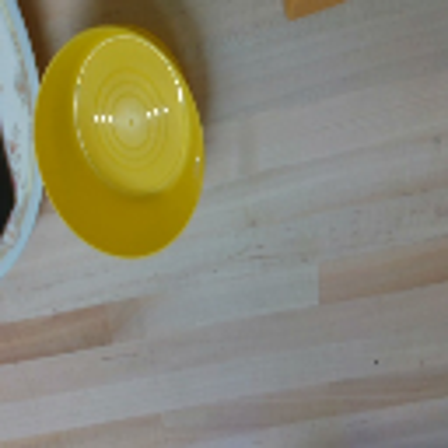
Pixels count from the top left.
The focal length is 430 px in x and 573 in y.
The span of the yellow bowl from edge to edge is 4.4 inches.
